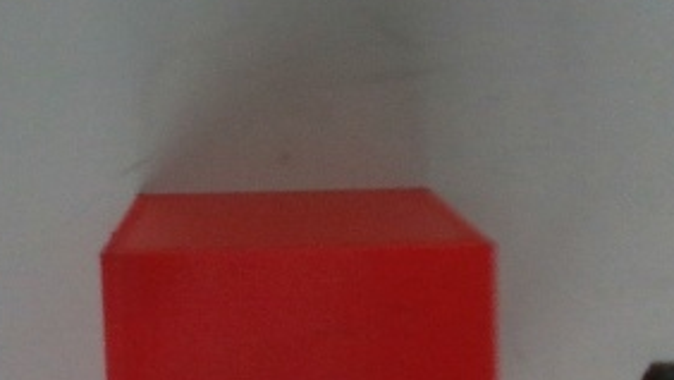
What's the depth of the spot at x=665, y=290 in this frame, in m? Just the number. 0.181
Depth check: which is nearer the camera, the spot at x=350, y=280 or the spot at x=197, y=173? spot at x=350, y=280
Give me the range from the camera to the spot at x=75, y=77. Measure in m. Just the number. 0.166
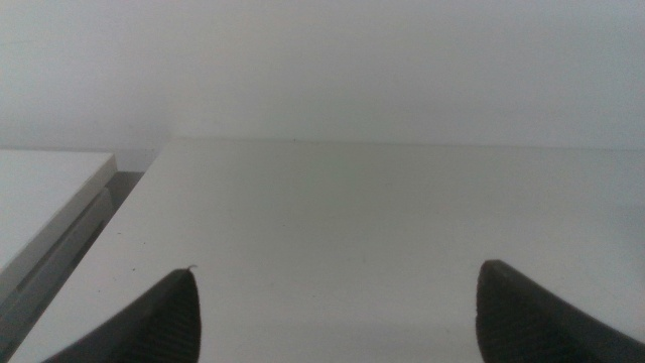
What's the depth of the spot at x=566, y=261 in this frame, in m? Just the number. 0.421
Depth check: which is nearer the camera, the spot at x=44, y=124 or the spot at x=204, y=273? spot at x=204, y=273
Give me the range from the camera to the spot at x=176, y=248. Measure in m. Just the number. 0.422
